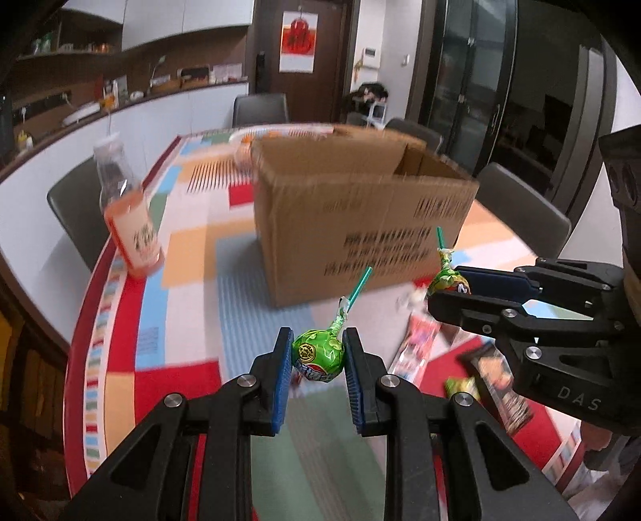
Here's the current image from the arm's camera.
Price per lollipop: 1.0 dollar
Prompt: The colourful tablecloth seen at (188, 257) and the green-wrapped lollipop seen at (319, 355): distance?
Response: 0.29 metres

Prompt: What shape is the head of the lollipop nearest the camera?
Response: The lollipop's head is round like a ball.

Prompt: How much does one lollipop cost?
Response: One lollipop costs 1.0 dollar.

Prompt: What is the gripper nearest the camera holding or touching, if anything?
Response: A green-wrapped lollipop

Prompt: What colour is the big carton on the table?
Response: The carton is brown.

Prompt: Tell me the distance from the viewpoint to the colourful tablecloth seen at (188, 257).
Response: 0.32 metres

